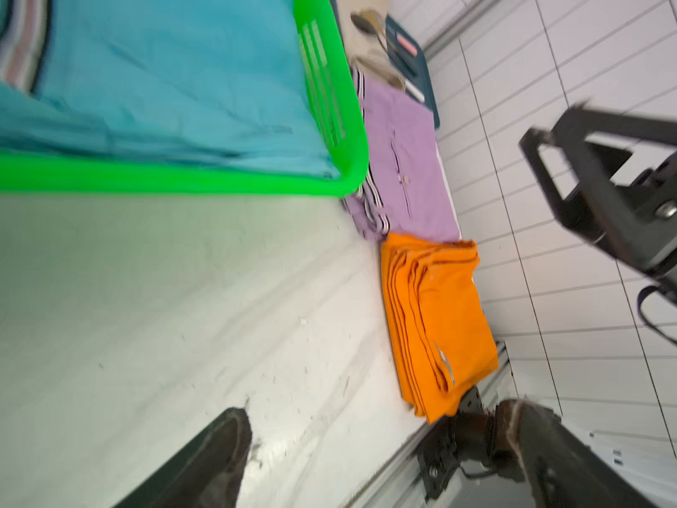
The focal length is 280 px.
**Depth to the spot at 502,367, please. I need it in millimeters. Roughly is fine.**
635 millimetres

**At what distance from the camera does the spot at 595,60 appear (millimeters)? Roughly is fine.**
506 millimetres

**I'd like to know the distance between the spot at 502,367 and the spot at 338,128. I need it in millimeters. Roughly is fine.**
633 millimetres

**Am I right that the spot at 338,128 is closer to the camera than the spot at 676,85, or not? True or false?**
true

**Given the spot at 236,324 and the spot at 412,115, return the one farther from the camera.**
the spot at 412,115

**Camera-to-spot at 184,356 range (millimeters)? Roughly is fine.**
245 millimetres

